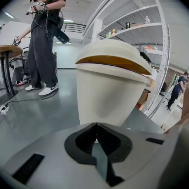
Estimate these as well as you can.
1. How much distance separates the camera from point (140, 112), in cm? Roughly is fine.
54
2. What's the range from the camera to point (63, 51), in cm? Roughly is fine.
334
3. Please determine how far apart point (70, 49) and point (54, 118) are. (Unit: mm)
5055
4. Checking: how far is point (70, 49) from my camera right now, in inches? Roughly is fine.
138
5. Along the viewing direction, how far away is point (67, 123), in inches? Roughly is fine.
13
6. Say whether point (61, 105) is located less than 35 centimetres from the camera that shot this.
No
